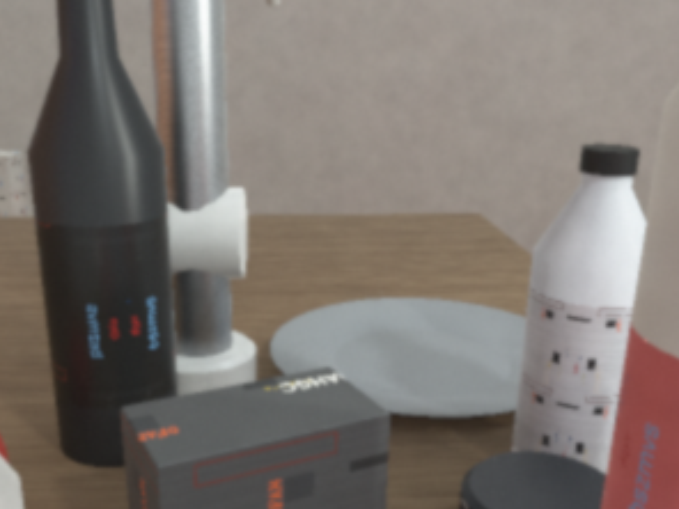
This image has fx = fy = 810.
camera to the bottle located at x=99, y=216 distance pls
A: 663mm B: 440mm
B
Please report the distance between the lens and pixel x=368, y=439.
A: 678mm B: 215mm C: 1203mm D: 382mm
D
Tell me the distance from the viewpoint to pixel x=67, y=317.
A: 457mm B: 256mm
A
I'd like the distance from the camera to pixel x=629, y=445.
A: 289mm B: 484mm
A
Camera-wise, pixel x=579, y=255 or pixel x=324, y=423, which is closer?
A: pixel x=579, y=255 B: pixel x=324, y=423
B
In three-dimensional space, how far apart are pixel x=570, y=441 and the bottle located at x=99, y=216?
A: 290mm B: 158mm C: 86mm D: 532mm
A
